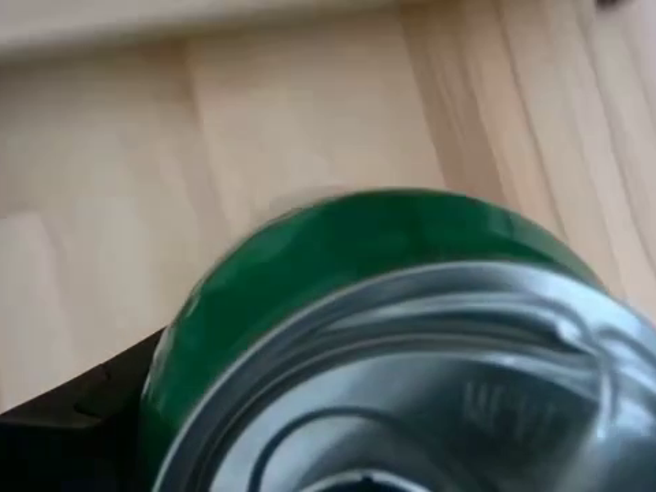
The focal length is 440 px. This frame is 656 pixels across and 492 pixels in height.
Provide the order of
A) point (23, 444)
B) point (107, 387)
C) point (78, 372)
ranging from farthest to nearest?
point (78, 372) > point (107, 387) > point (23, 444)

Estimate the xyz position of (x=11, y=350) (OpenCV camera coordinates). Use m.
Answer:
(-0.158, 0.052, 0.213)

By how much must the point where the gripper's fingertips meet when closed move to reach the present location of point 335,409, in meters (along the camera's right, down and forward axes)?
(-0.005, 0.002, -0.052)

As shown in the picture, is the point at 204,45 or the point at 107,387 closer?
the point at 107,387

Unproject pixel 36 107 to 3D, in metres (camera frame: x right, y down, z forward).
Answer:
(-0.148, -0.070, 0.218)

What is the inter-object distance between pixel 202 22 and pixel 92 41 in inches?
1.91

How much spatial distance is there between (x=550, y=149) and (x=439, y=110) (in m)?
0.060

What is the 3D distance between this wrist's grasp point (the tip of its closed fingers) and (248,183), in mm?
131

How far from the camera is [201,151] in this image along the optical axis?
22.1cm

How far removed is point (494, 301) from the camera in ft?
0.201

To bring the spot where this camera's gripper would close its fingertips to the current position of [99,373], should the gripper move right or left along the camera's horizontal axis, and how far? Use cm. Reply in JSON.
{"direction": "left", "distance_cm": 4.3}

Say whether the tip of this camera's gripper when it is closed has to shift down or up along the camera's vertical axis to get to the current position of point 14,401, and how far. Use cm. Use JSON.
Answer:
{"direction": "down", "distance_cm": 5.8}

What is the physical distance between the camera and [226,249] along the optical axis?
0.220m

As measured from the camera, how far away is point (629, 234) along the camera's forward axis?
22.9 centimetres

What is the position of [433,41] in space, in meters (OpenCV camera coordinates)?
(0.054, -0.104, 0.227)

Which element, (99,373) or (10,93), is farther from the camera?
(10,93)

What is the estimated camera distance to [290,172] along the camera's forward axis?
0.222m

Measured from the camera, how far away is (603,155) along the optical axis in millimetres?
229

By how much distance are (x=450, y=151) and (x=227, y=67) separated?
0.120m

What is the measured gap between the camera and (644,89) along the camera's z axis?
23.1 centimetres

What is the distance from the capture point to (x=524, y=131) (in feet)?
0.747

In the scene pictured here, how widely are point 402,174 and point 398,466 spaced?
0.596 ft

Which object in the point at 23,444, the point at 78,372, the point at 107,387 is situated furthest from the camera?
the point at 78,372

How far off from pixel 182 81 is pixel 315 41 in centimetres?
7.0

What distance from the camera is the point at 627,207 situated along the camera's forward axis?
9.01 inches

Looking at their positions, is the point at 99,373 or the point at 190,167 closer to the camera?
the point at 99,373

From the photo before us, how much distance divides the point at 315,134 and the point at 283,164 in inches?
0.86
